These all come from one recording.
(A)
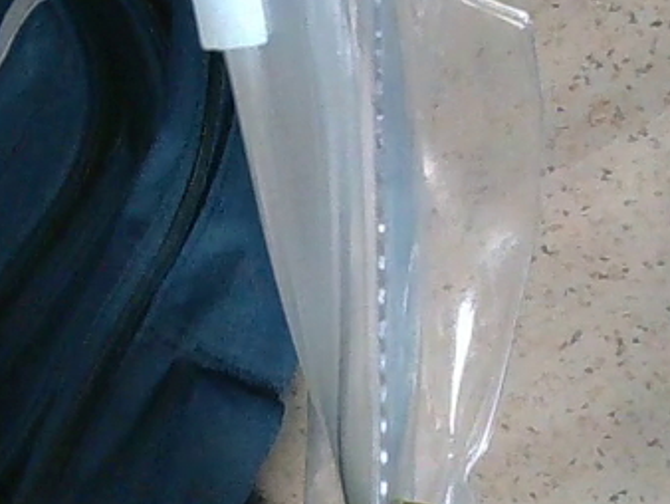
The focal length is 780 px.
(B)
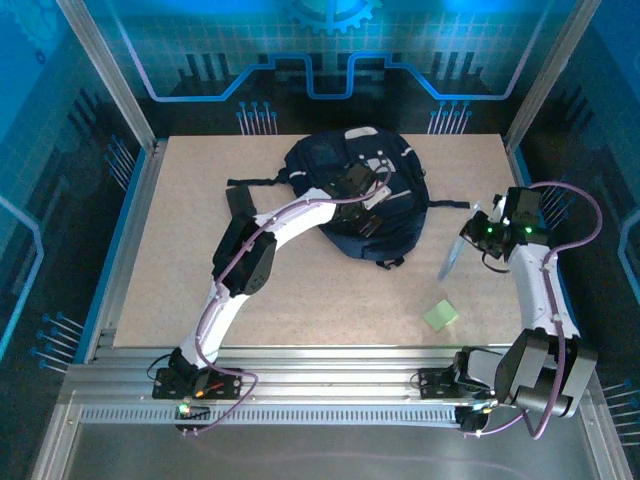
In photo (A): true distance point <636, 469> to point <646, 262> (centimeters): 5.8
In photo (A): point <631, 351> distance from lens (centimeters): 21.8
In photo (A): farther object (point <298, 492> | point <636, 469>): point <298, 492>
